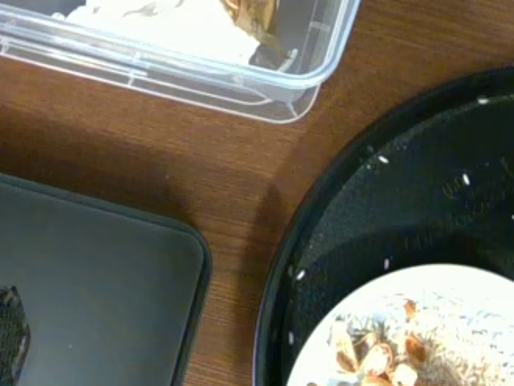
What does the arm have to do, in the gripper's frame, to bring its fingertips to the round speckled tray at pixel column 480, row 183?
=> 12.8 centimetres to the right / 9.7 centimetres down / 20.1 centimetres forward
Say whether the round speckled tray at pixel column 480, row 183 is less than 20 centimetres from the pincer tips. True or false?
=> false
